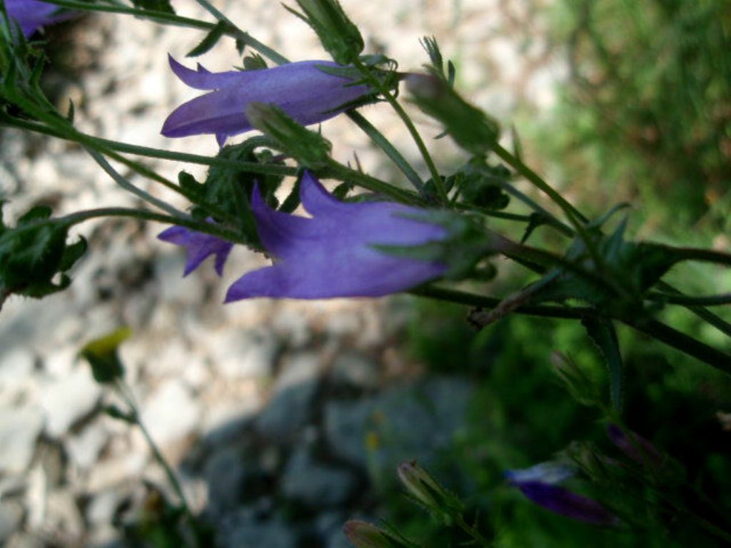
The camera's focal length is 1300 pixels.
Q1. Ignore everything else; how wide is the white rock located at (68,400)? (Unit: inches) Reply in plain English.
A1. Best guess: 1.2 in.

Q2. Measure how far the gray rock located at (397,423) and the white rock located at (68,400) are from each other. (Unit: inches) Reply in plain English.
A2. 9.1 in or so.

Q3. Which object has the greater depth, the flower bud located at (454,113) or the green leaf located at (609,355)? Reply in plain English.
A3. My answer is the green leaf.

